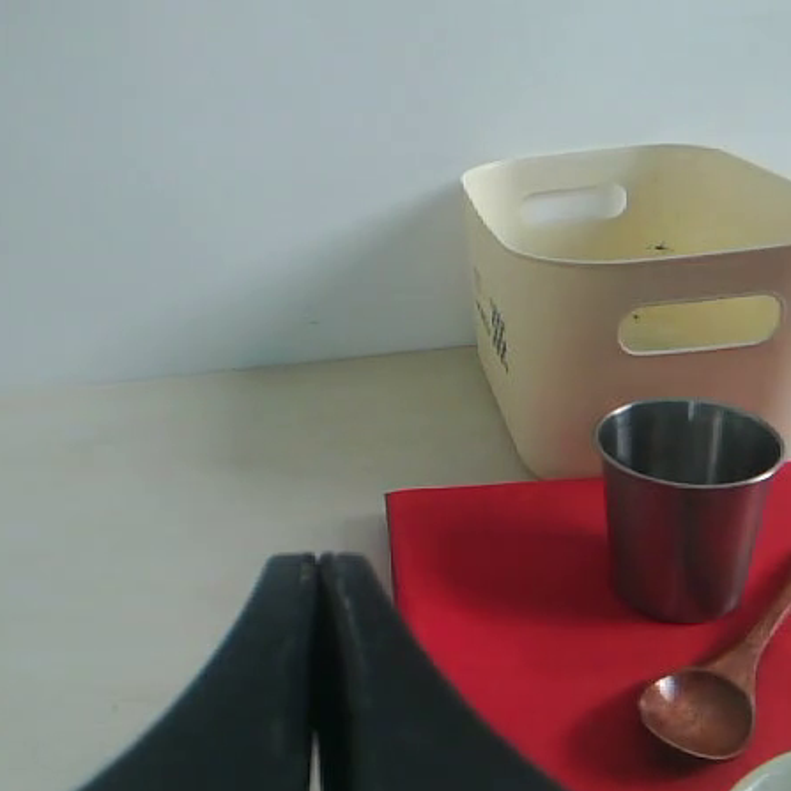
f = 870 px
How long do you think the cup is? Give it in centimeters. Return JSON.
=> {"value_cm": 9.6}
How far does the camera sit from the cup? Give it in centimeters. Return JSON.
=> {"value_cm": 34.5}
